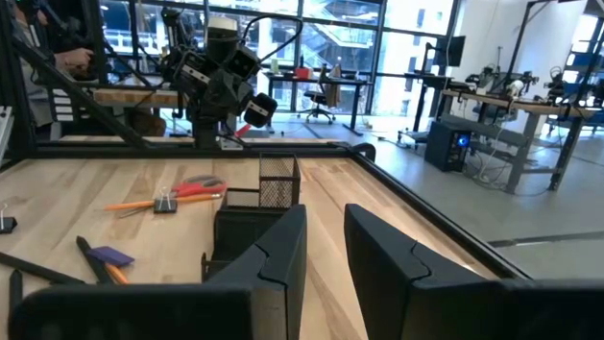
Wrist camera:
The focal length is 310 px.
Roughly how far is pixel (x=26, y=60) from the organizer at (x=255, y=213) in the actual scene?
0.59 m
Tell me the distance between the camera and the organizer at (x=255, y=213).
0.42 m
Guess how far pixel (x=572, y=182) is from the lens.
3.35 m
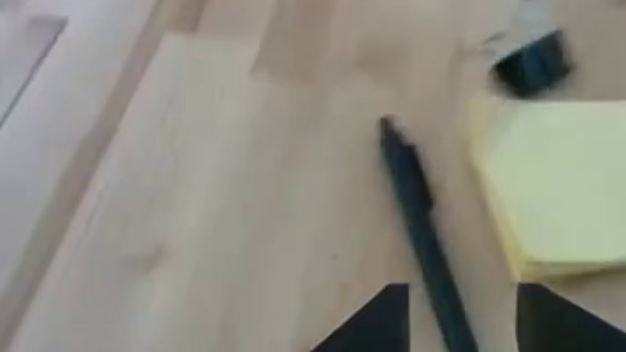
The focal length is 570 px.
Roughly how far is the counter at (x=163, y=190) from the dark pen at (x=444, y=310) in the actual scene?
0.12 m
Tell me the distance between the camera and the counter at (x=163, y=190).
0.23 m
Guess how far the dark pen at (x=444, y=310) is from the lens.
0.19 m
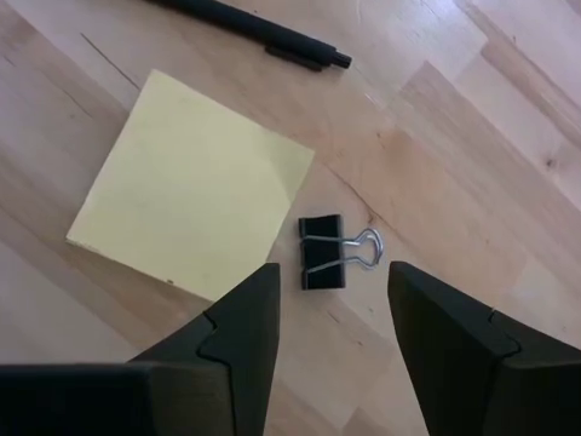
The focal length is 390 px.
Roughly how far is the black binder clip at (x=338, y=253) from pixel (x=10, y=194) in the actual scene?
0.14 m
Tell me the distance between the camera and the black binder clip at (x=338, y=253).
0.17 m
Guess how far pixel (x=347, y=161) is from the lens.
0.20 m
